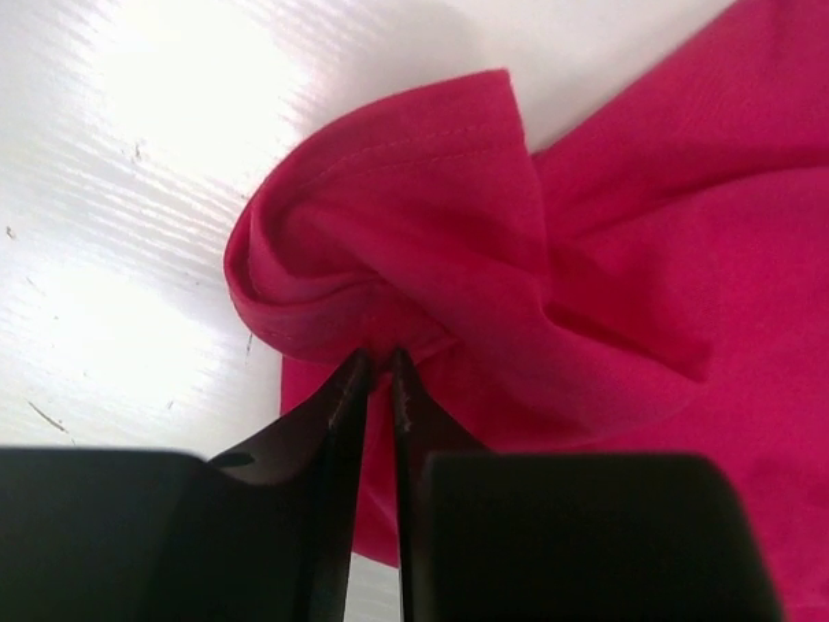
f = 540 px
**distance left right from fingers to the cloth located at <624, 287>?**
Right: 68 mm.

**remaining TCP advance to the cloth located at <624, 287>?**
Approximately 15 mm.

